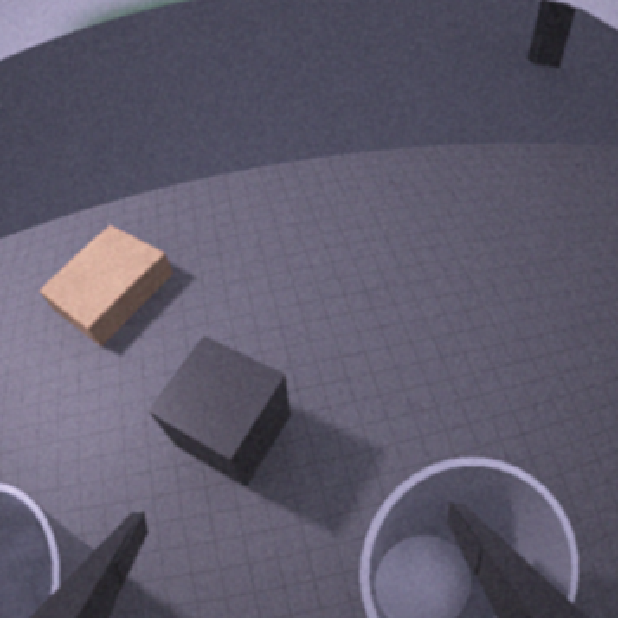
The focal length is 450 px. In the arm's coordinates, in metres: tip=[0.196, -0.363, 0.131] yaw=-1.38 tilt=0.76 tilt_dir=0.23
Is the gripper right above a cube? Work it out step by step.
Cube: at (224, 409)
Spot straight below the gripper: (304, 553)
Error right in the image ≈ -0.035 m
Error up in the image ≈ 0.063 m
Image right, in the arm's axes = (cos(yaw), sin(yaw)) = (cos(-1.38), sin(-1.38)) = (0.190, -0.982)
Image up, in the arm's axes = (-sin(yaw), cos(yaw)) = (0.982, 0.190)
Move = error right * image right + error up * image up = -0.035 * (0.190, -0.982) + 0.063 * (0.982, 0.190) = (0.055, 0.046) m
New position = tip + move = (0.196, -0.363) + (0.055, 0.046) = (0.251, -0.317) m
Distance to move = sqrt(0.055^2 + 0.046^2) = 0.072 m
Lined up (within 0.02 m)? 0.072 >= 0.02, so no
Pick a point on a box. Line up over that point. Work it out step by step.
Box: at (106, 283)
Spot straight below the gripper: (304, 553)
Error right in the image ≈ -0.130 m
Error up in the image ≈ 0.174 m
Image right, in the arm's axes = (cos(yaw), sin(yaw)) = (cos(-1.38), sin(-1.38)) = (0.190, -0.982)
Image up, in the arm's axes = (-sin(yaw), cos(yaw)) = (0.982, 0.190)
Move = error right * image right + error up * image up = -0.130 * (0.190, -0.982) + 0.174 * (0.982, 0.190) = (0.146, 0.161) m
New position = tip + move = (0.196, -0.363) + (0.146, 0.161) = (0.342, -0.202) m
Distance to move = sqrt(0.146^2 + 0.161^2) = 0.217 m
Lined up already (within 0.02 m)? 0.217 >= 0.02, so no
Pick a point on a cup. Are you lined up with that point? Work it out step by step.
Cup: at (442, 577)
Spot straight below the gripper: (304, 553)
Error right in the image ≈ 0.072 m
Error up in the image ≈ -0.019 m
Image right, in the arm's axes = (cos(yaw), sin(yaw)) = (cos(-1.38), sin(-1.38)) = (0.190, -0.982)
Image up, in the arm's axes = (-sin(yaw), cos(yaw)) = (0.982, 0.190)
Move = error right * image right + error up * image up = 0.072 * (0.190, -0.982) + (-0.019) * (0.982, 0.190) = (-0.005, -0.074) m
New position = tip + move = (0.196, -0.363) + (-0.005, -0.074) = (0.191, -0.437) m
Distance to move = sqrt((-0.005)^2 + (-0.074)^2) = 0.074 m
Lined up (within 0.02 m)? 0.074 >= 0.02, so no
